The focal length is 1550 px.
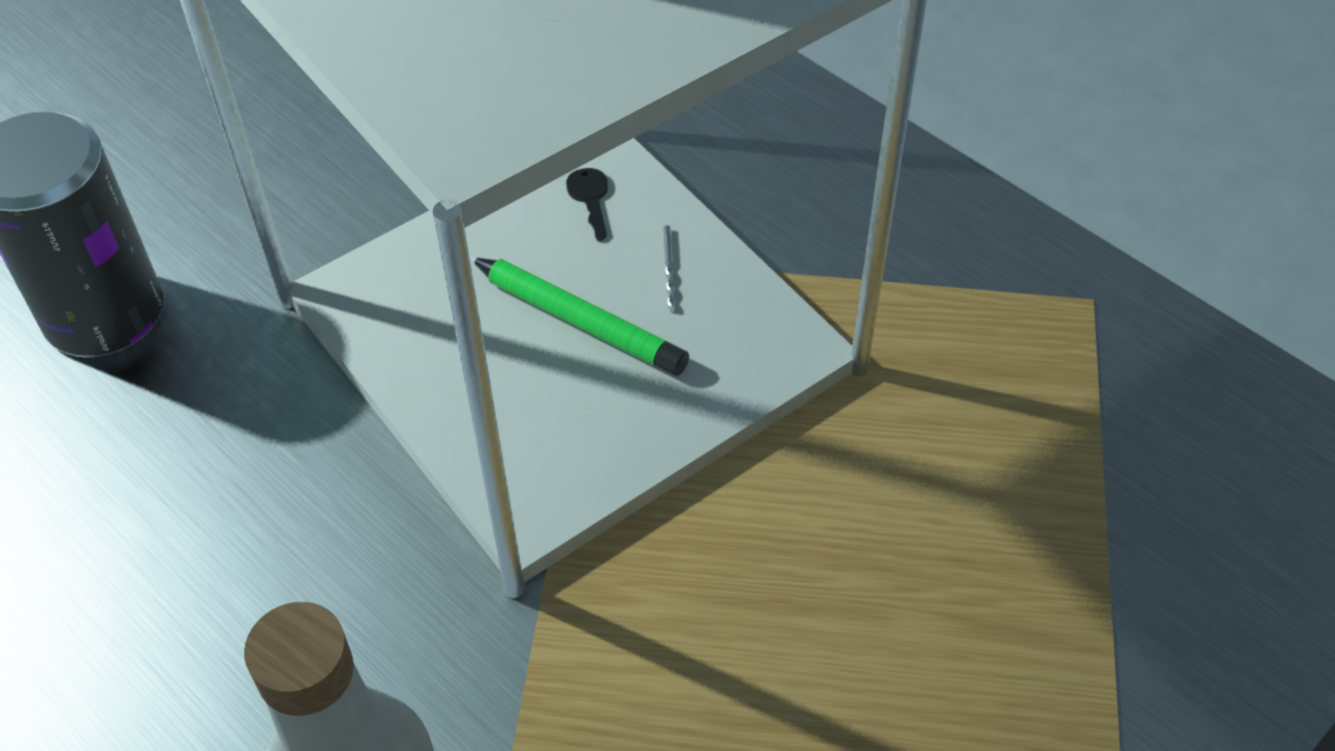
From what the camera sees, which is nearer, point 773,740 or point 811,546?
point 773,740

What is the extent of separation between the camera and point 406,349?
2.654 ft

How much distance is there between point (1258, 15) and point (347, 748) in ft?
7.085

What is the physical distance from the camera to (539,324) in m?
0.818

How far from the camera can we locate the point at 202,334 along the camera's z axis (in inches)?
32.83

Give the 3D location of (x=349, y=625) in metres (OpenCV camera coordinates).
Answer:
(-0.150, 0.118, 0.728)

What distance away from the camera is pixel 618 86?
22.14 inches

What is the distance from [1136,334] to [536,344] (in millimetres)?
321

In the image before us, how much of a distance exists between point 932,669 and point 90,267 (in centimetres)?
45.6

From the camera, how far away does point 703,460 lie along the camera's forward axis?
2.534ft

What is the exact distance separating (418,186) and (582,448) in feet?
0.840

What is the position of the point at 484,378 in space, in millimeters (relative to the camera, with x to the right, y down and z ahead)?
(-71, 1, 598)

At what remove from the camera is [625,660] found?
0.714 meters

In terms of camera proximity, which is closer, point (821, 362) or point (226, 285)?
point (821, 362)

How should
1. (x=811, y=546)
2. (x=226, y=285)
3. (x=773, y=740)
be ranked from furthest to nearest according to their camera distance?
(x=226, y=285)
(x=811, y=546)
(x=773, y=740)

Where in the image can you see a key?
(589, 195)

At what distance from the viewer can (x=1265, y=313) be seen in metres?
1.962

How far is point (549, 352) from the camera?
807mm
